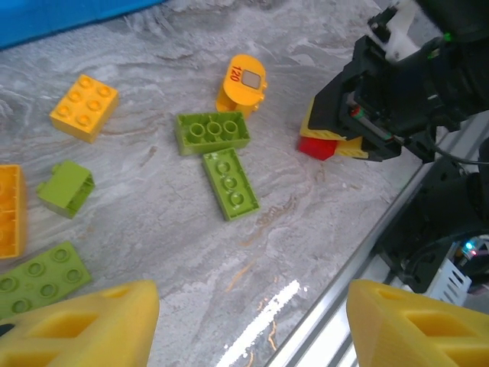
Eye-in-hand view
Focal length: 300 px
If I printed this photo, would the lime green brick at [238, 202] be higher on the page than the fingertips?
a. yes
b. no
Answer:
a. yes
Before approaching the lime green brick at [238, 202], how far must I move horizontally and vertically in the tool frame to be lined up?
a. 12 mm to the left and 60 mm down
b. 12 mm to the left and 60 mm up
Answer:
a. 12 mm to the left and 60 mm down
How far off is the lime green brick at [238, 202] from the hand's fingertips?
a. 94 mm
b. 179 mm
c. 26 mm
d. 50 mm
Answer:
b. 179 mm
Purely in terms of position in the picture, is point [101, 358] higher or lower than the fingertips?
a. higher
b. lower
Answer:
b. lower
